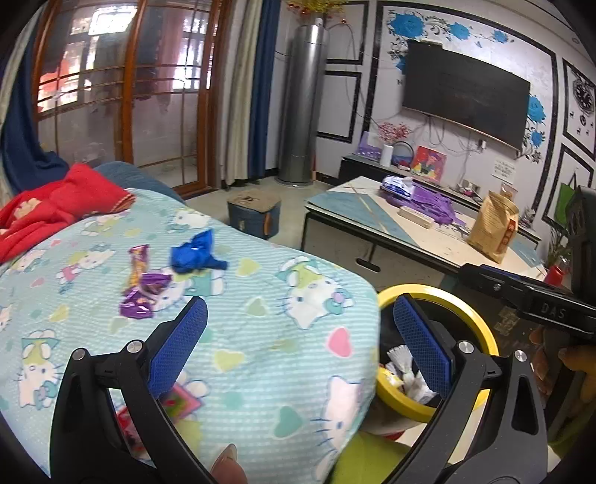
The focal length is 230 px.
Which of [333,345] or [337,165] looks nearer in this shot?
[333,345]

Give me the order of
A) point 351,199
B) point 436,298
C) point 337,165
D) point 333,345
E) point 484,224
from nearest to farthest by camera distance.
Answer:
1. point 333,345
2. point 436,298
3. point 484,224
4. point 351,199
5. point 337,165

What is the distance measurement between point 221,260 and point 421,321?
0.869 feet

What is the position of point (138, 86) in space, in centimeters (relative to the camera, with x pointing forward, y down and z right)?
(114.9, -116.1, -123.1)

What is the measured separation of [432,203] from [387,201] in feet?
0.765

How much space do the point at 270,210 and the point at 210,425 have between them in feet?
4.075

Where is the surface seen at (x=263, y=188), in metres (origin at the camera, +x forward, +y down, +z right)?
(2.236, -0.485, -0.346)

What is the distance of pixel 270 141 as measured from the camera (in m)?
2.370

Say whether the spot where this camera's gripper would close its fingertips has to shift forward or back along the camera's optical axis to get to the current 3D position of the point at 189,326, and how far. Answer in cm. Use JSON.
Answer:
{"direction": "back", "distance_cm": 4.3}

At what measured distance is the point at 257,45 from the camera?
58.78 inches

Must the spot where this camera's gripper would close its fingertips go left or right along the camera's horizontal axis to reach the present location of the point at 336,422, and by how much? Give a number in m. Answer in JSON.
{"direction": "right", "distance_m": 0.033}

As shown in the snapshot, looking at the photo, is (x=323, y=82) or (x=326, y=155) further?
(x=326, y=155)

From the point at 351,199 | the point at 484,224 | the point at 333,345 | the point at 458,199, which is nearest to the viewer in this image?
the point at 333,345

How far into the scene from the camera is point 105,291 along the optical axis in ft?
0.716

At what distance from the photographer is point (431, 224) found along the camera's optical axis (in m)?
0.834

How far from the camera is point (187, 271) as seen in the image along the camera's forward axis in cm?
28.6

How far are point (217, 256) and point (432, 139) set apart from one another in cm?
218.7

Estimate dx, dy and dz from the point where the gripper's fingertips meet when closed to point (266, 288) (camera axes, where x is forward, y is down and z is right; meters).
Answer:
(0.151, 0.030, -0.040)

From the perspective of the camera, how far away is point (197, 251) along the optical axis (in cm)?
28.5

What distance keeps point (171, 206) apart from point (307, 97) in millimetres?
2067

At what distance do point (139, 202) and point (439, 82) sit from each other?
2318mm

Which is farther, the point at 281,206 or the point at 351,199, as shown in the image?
the point at 281,206

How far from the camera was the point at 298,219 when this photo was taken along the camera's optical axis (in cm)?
174.8

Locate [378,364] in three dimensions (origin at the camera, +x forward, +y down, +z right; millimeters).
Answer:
(233, 153, 96)

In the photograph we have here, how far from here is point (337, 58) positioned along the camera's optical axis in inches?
74.89

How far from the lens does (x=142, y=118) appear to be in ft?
4.370

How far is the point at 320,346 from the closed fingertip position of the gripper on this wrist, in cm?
10.4
